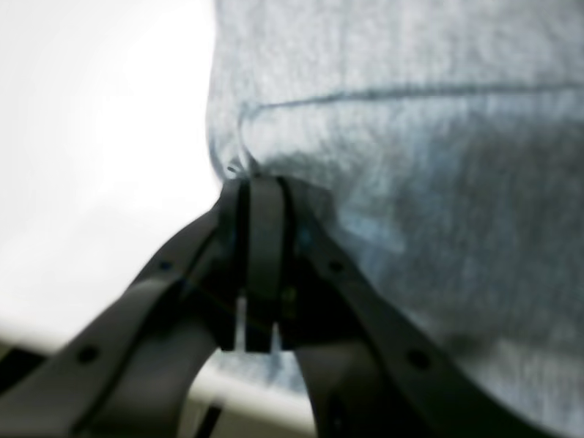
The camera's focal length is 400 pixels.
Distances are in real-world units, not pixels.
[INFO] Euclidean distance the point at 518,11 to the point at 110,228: 155 mm
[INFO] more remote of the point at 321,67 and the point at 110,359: The point at 321,67
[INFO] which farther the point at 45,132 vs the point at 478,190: The point at 45,132
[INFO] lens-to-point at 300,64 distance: 111 mm
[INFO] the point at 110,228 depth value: 162 mm
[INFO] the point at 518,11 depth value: 101 mm
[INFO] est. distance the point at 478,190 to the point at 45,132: 156 mm
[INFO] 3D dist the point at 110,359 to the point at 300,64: 88 mm
